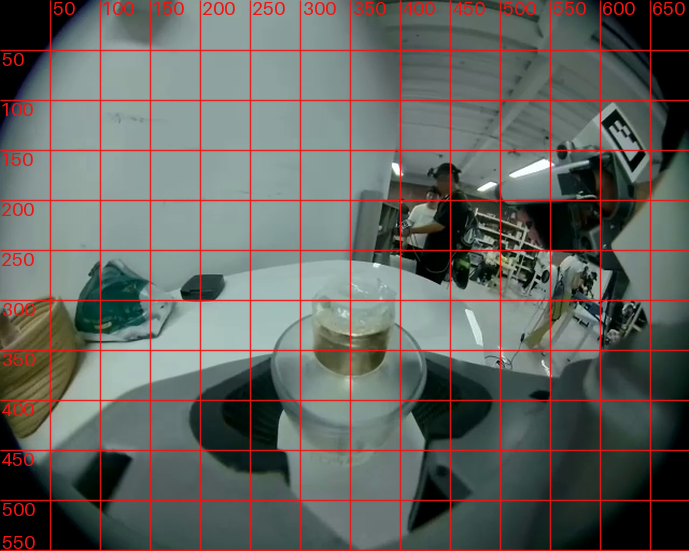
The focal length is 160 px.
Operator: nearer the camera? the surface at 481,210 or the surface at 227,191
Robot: the surface at 227,191
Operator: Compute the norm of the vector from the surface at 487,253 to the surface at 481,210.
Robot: approximately 121.8 cm
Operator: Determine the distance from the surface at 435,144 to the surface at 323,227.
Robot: approximately 352.6 cm
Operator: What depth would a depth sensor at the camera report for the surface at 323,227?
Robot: approximately 71.0 cm
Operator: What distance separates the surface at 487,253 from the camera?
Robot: approximately 319.0 cm
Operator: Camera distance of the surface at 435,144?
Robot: approximately 247.0 cm
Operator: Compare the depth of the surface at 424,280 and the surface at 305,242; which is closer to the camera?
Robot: the surface at 424,280
